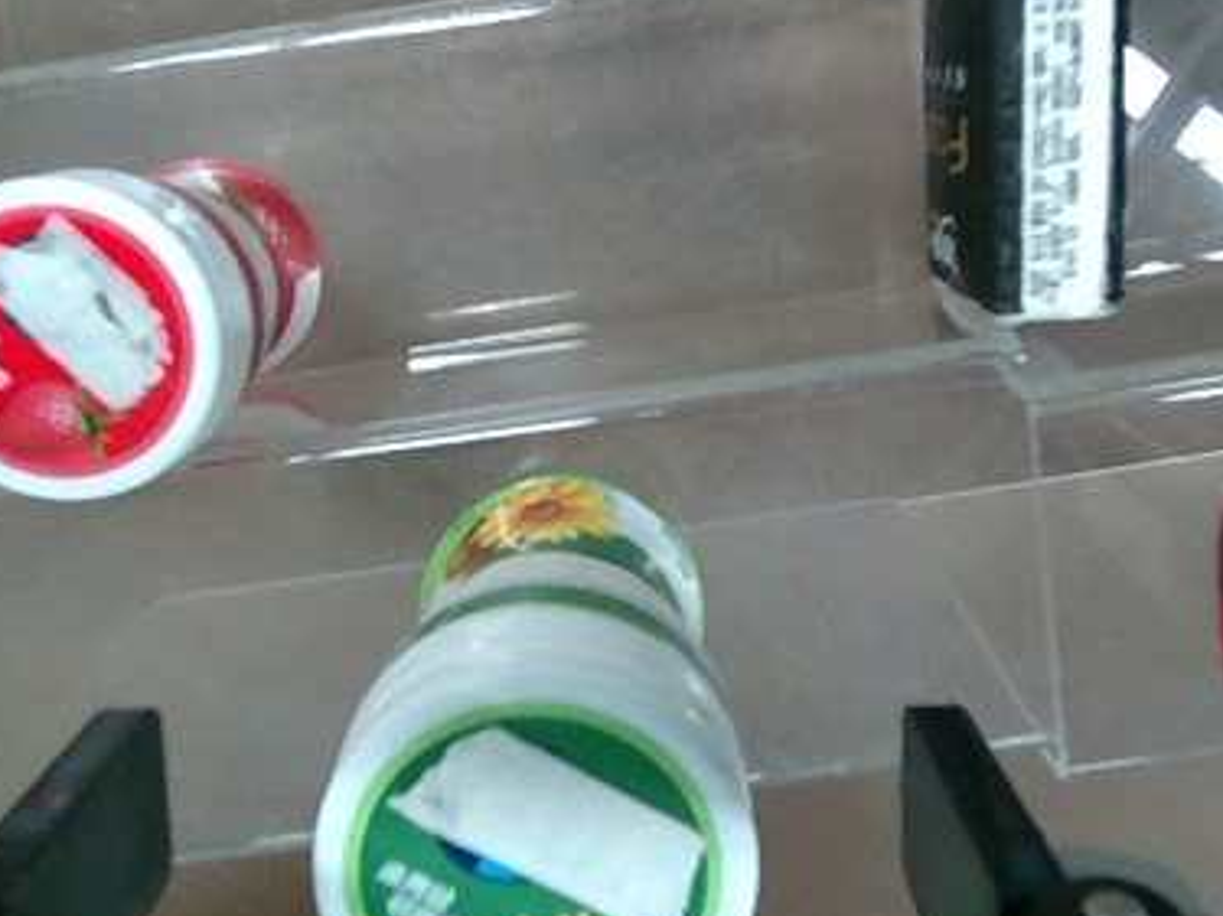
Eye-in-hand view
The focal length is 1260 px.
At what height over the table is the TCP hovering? Around 22.5 cm.
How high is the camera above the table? Around 37.1 cm.
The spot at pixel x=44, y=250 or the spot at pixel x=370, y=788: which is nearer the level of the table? The spot at pixel x=44, y=250.
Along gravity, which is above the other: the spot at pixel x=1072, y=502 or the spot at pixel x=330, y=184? The spot at pixel x=1072, y=502.
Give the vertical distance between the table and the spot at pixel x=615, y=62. Around 0.0 cm.
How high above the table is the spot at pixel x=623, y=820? Around 23.3 cm.
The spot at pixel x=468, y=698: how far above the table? Around 23.0 cm.
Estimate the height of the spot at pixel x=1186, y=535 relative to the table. Around 14.1 cm.
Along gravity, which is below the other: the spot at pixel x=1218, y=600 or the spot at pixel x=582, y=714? The spot at pixel x=1218, y=600.
